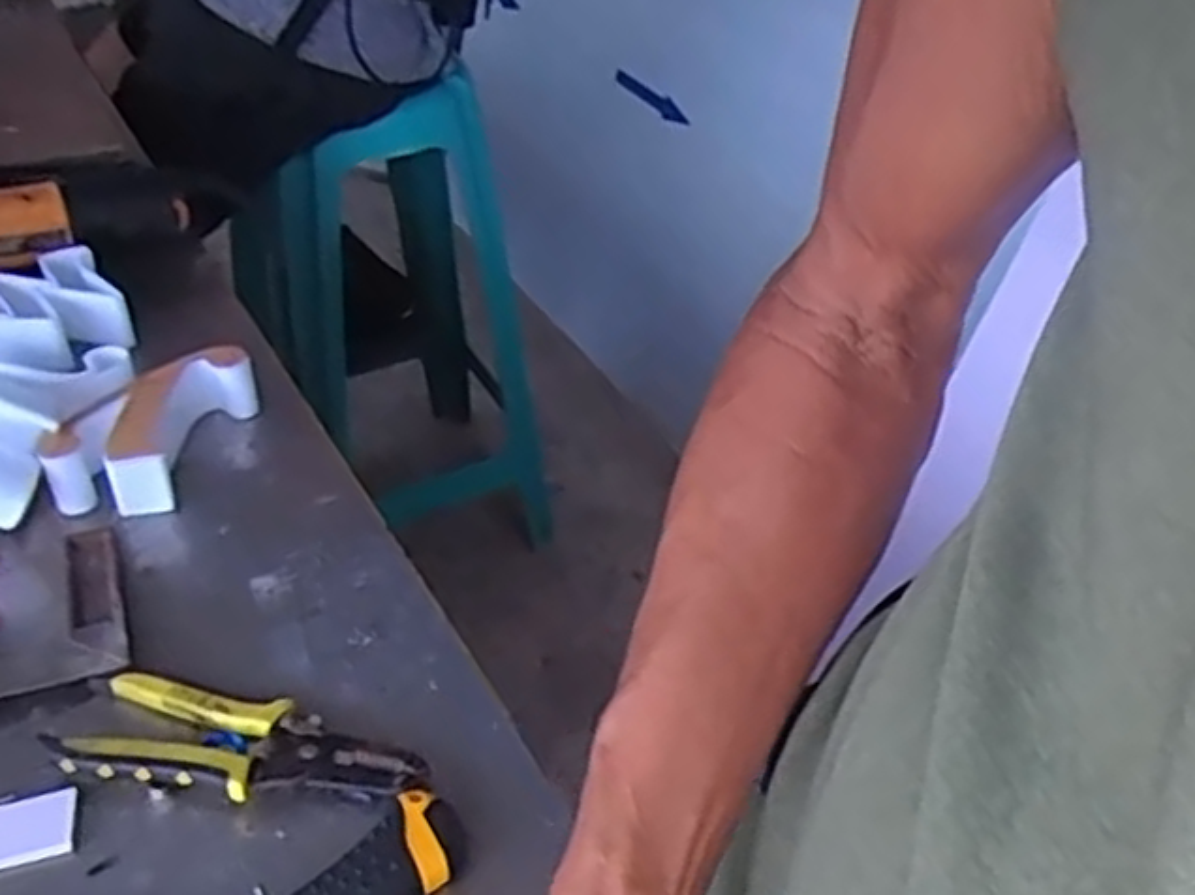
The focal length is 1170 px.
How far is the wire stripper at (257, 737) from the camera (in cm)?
54.7
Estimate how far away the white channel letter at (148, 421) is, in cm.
71.3
